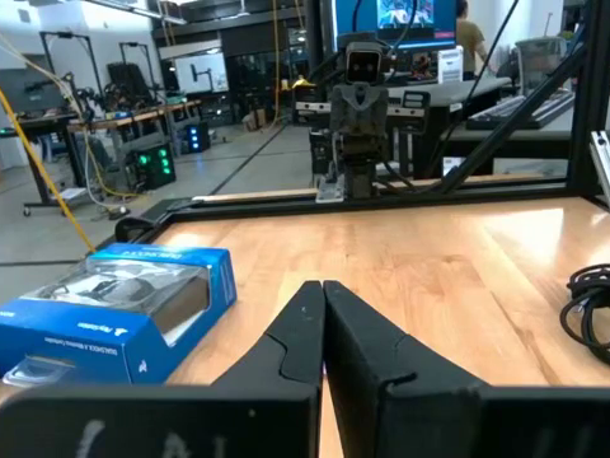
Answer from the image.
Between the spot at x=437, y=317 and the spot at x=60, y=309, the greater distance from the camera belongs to the spot at x=437, y=317.
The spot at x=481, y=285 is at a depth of 47 cm.
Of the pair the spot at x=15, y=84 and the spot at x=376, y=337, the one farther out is the spot at x=15, y=84.
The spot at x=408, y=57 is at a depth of 135 cm.
